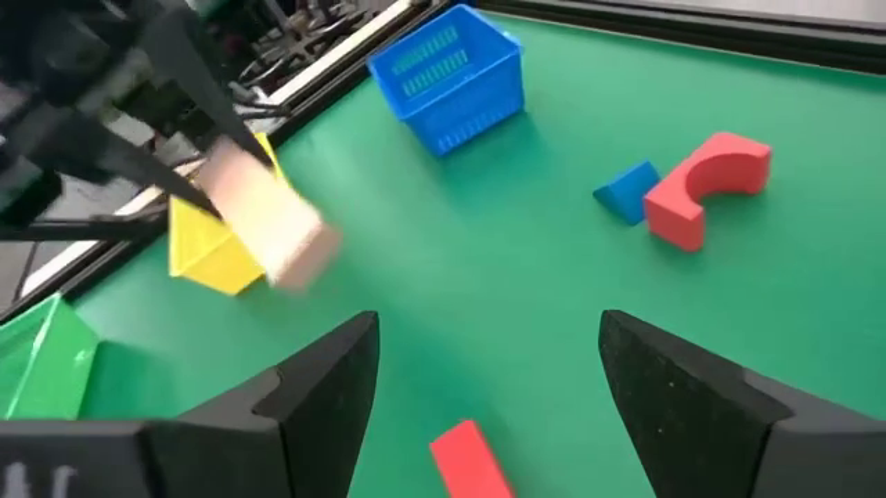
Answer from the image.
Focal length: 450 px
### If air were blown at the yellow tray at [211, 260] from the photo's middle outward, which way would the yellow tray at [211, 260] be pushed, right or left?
Left.

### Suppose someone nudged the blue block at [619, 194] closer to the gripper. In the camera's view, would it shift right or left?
Left.

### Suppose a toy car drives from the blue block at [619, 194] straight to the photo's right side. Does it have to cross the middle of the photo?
No.

